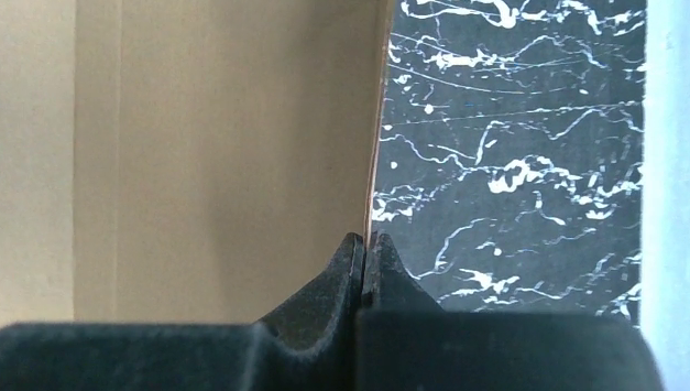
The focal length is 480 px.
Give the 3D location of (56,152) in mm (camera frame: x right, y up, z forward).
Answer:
(-155, 23, 272)

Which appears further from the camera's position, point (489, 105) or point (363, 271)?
point (489, 105)

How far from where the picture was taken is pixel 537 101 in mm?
383

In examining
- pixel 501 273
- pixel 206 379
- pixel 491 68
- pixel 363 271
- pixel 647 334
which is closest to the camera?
pixel 206 379

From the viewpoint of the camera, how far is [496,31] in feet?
1.17

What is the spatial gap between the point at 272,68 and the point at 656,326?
0.49 m

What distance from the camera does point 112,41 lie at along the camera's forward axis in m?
0.28

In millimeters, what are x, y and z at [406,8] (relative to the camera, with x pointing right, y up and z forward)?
(43, 129, 323)

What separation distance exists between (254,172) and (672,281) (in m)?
0.45

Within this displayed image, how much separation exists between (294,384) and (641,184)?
51.1 centimetres

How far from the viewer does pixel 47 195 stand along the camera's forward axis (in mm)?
274

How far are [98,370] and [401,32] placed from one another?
321 mm

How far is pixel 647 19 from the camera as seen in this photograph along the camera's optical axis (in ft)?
1.40

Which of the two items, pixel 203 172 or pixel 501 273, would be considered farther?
pixel 501 273

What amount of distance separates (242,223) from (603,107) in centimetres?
34.5

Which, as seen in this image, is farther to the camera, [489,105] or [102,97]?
[489,105]

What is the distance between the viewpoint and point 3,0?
0.772 feet

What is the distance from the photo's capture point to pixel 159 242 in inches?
11.22

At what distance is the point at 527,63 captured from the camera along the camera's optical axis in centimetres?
37.3

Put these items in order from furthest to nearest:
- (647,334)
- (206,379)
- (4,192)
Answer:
(647,334) > (4,192) > (206,379)

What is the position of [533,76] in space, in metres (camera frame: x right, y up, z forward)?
(0.156, 0.098, 0.378)

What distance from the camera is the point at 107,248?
0.29 m

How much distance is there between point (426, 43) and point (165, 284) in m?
0.23
